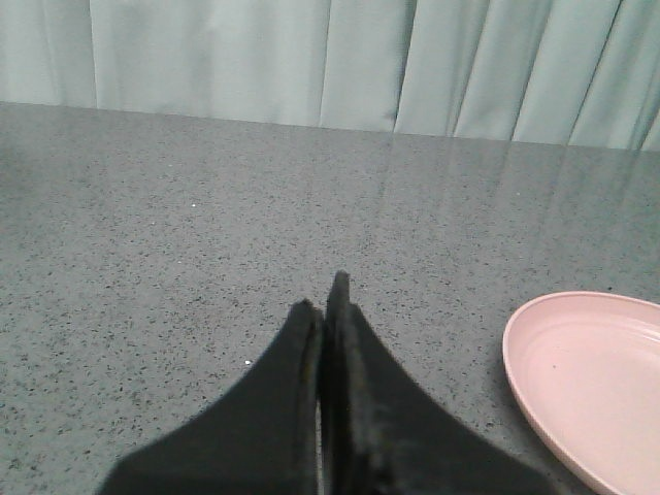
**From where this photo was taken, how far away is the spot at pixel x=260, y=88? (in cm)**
72.7

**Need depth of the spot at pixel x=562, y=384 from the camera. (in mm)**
334

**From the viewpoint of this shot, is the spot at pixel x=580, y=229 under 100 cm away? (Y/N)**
Y.

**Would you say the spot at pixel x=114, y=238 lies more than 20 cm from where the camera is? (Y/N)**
Y.

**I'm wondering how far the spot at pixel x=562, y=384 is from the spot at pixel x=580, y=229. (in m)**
0.256

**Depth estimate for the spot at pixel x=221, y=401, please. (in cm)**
7.5

